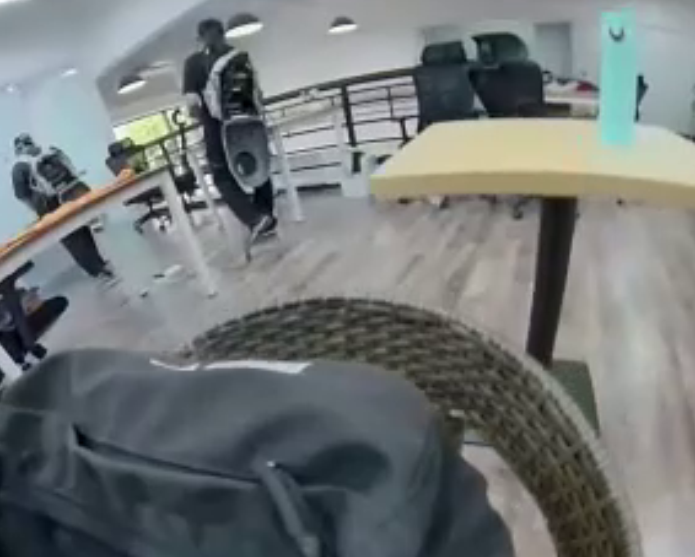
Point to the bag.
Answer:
[185, 479]

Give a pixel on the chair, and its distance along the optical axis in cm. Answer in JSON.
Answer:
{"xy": [543, 442], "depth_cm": 23.2}

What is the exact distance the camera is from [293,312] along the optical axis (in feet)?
1.16

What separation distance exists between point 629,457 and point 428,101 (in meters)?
2.83

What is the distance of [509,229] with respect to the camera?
229.1 cm

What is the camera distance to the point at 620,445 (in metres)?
0.83

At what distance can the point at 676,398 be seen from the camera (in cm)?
93.6

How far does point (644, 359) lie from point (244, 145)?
2512mm

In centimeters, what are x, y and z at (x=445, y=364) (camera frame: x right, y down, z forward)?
(8.6, 7.1, 30.9)

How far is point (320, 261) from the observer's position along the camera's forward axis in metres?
2.32

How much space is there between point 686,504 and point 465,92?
9.508ft

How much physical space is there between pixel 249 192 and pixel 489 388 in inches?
103.30

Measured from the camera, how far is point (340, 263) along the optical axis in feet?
7.28

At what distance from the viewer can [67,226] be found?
4.518 feet

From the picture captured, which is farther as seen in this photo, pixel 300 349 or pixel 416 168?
pixel 416 168

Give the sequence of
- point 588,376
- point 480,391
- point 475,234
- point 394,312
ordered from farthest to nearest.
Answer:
point 475,234
point 588,376
point 394,312
point 480,391

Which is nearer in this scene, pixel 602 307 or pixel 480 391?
pixel 480 391

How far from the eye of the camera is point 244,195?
8.762ft

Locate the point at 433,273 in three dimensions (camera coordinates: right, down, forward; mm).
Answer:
(432, -35, 1903)
